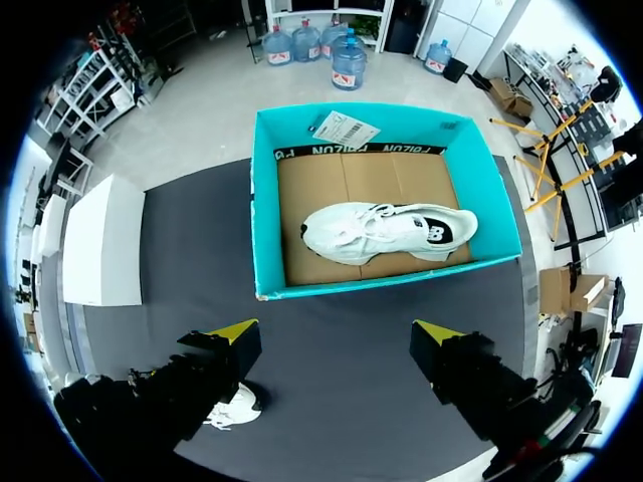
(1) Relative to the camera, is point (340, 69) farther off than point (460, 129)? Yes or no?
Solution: Yes
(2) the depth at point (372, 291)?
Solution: Around 0.381 metres
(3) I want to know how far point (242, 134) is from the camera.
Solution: Around 1.299 metres
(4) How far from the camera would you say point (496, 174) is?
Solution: Around 0.281 metres
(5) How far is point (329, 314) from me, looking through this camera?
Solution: Around 0.370 metres
